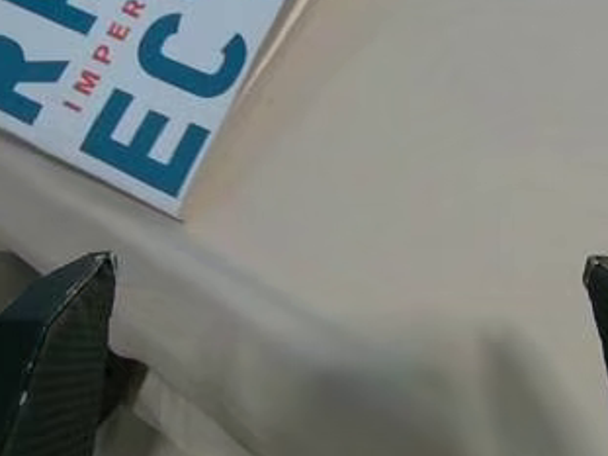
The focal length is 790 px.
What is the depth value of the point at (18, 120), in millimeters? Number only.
274
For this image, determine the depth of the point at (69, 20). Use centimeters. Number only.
28.0
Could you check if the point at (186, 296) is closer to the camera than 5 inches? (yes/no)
no
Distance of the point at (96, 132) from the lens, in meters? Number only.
0.265
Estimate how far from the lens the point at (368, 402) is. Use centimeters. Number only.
21.8
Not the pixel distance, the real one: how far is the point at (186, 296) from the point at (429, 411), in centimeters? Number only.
8.7
